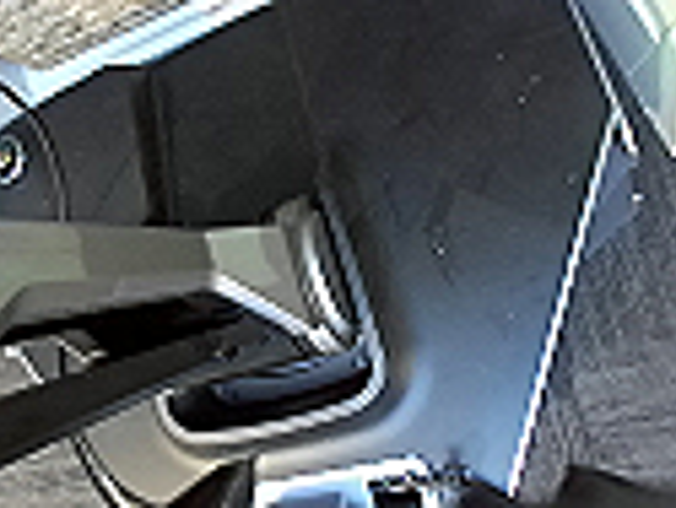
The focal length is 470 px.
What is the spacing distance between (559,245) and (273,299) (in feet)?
0.727

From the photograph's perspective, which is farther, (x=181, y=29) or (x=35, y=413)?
(x=181, y=29)

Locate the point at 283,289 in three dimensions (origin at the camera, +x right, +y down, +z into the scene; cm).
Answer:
(-3.5, 2.3, 30.1)

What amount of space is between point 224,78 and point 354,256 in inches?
10.28

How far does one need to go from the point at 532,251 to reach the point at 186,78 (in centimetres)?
41.4

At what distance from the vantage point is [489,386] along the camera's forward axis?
1.196 ft

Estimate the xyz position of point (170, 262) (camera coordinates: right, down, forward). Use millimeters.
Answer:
(-79, 4, 220)

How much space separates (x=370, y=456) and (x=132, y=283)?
0.885 feet

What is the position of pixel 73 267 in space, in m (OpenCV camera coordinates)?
(-0.094, 0.005, 0.166)

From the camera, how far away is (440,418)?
1.223ft

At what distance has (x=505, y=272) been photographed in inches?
14.55

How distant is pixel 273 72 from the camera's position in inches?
19.37

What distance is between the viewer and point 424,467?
14.61 inches

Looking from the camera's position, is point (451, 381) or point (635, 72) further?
point (635, 72)

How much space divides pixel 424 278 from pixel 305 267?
11.2 cm

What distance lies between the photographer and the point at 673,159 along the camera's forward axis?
1.957ft

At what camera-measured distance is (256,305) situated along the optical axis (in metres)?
0.279

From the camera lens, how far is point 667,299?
60.3 centimetres

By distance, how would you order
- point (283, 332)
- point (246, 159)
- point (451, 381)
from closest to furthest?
point (283, 332), point (451, 381), point (246, 159)

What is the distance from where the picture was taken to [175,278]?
22.3cm

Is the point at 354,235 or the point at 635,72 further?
the point at 635,72

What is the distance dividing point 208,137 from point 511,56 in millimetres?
306

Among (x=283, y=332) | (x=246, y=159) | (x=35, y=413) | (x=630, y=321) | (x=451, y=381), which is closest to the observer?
(x=35, y=413)
